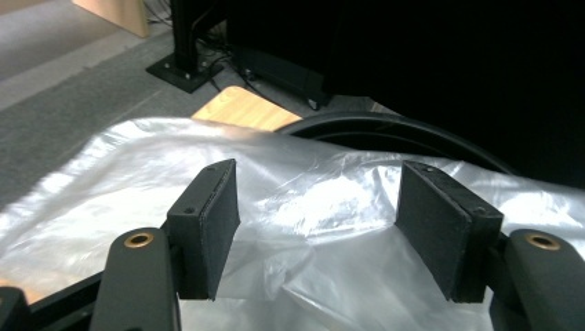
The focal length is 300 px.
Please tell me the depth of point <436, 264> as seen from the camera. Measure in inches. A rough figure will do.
3 inches.
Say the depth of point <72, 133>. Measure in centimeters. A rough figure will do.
127 centimeters.
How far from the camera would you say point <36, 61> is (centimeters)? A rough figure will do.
150 centimeters.
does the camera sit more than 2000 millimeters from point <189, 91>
No.
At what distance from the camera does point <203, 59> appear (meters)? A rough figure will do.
1.67 meters.
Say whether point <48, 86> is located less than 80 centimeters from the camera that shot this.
No.
